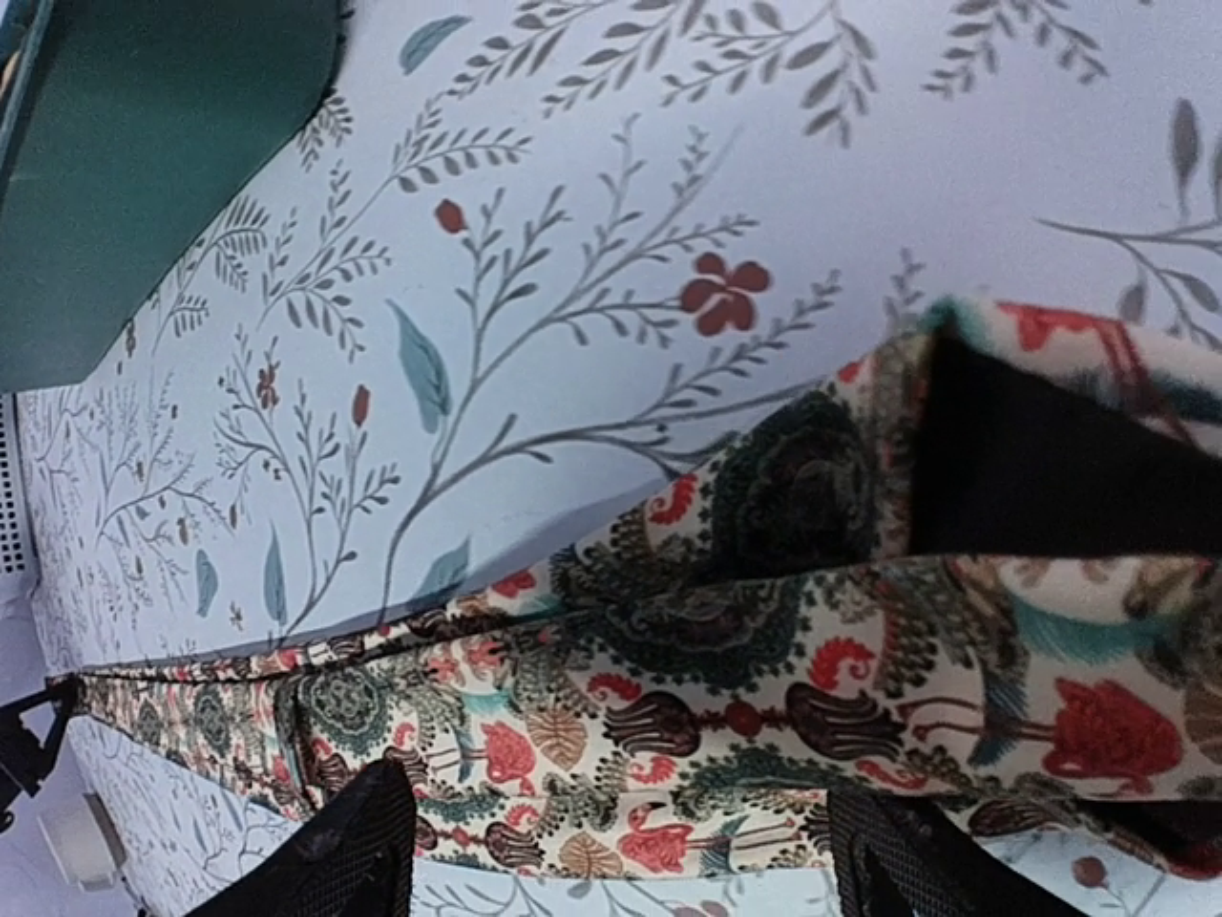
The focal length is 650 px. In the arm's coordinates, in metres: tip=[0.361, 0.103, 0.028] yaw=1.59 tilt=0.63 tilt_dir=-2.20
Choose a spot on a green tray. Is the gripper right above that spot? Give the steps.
Green tray: at (146, 106)
Spot straight below the gripper: (653, 758)
Error right in the picture ≈ -0.104 m
Error up in the picture ≈ 0.134 m
Picture right, in the arm's axes = (cos(yaw), sin(yaw)) = (cos(1.59), sin(1.59)) = (-0.019, 1.000)
Picture up, in the arm's axes = (-sin(yaw), cos(yaw)) = (-1.000, -0.019)
Move = error right × picture right + error up × picture up = -0.104 × (-0.019, 1.000) + 0.134 × (-1.000, -0.019) = (-0.132, -0.107) m
New position = tip + move = (0.361, 0.103) + (-0.132, -0.107) = (0.229, -0.004) m
Length of the move = √((-0.132)² + (-0.107)²) = 0.170 m
Lined up (within 0.02 m)? 0.170 ≥ 0.02, so no
